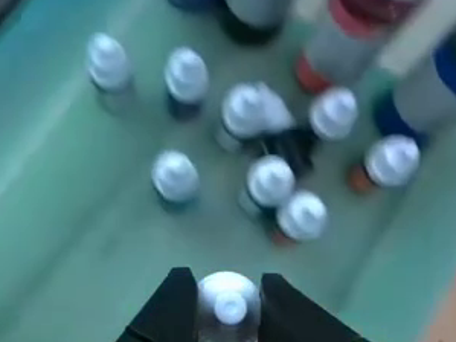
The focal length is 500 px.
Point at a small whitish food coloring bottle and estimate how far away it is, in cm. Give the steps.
Location: (173, 170)
Edge pixels: (156, 188), (196, 168)
Size in the image = √((196 − 156)² + (188 − 168)²) = 45 px
True size ≈ 1.8 cm
Depth = focal length × true size / size in the image = 500 × 1.8 / 45 = 20.0 cm
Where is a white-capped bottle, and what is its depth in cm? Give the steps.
Location: (186, 72)
Edge pixels: (165, 83), (208, 83)
Size in the image = 208 − 165 = 43 px
True size ≈ 1.9 cm
Depth = focal length × true size / size in the image = 500 × 1.9 / 43 = 22.1 cm
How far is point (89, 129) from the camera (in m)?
0.245
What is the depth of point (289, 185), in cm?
20.2
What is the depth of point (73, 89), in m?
0.249
